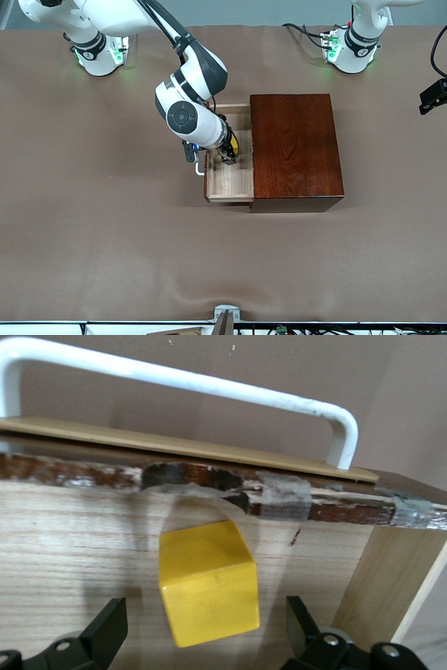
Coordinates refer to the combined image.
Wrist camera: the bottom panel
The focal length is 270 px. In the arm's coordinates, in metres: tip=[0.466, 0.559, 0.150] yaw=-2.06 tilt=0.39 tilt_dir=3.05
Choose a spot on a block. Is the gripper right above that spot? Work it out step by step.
Block: pixel (210, 582)
Spot straight below the gripper: (207, 601)
Offset right in the picture: about 0.001 m
Offset up in the picture: about 0.031 m
Picture right, in the arm's axes = (cos(yaw), sin(yaw)) = (cos(-2.06), sin(-2.06)) = (-0.470, -0.883)
Picture up, in the arm's axes = (-sin(yaw), cos(yaw)) = (0.883, -0.470)
Move = offset right * picture right + offset up * picture up = 0.001 * (-0.470, -0.883) + 0.031 * (0.883, -0.470) = (0.027, -0.015) m
New position = tip + move = (0.466, 0.559) + (0.027, -0.015) = (0.493, 0.544) m
Length of the move = sqrt(0.027^2 + (-0.015)^2) = 0.031 m
Lined up (within 0.02 m)? 0.031 >= 0.02, so no
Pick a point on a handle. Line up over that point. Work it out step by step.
Handle: pixel (175, 377)
Spot straight below the gripper: (207, 601)
Offset right in the picture: about -0.007 m
Offset up in the picture: about 0.124 m
Picture right, in the arm's axes = (cos(yaw), sin(yaw)) = (cos(-2.06), sin(-2.06)) = (-0.470, -0.883)
Picture up, in the arm's axes = (-sin(yaw), cos(yaw)) = (0.883, -0.470)
Move = offset right * picture right + offset up * picture up = -0.007 * (-0.470, -0.883) + 0.124 * (0.883, -0.470) = (0.113, -0.052) m
New position = tip + move = (0.466, 0.559) + (0.113, -0.052) = (0.579, 0.507) m
Length of the move = sqrt(0.113^2 + (-0.052)^2) = 0.124 m
Already lined up (within 0.02 m)? 0.124 >= 0.02, so no
